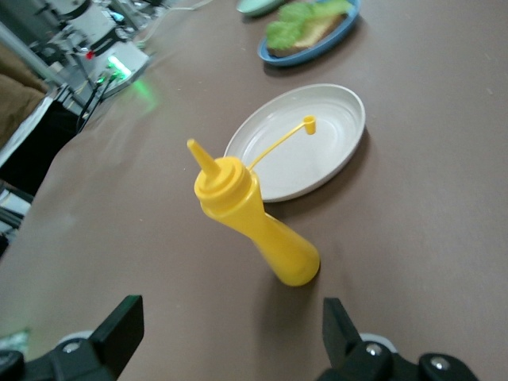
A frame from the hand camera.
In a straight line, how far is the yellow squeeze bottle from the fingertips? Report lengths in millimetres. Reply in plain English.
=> About 70 millimeters straight-line.
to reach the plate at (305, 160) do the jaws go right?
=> Yes.
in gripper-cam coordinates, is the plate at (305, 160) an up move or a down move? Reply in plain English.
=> Up, in its own frame.
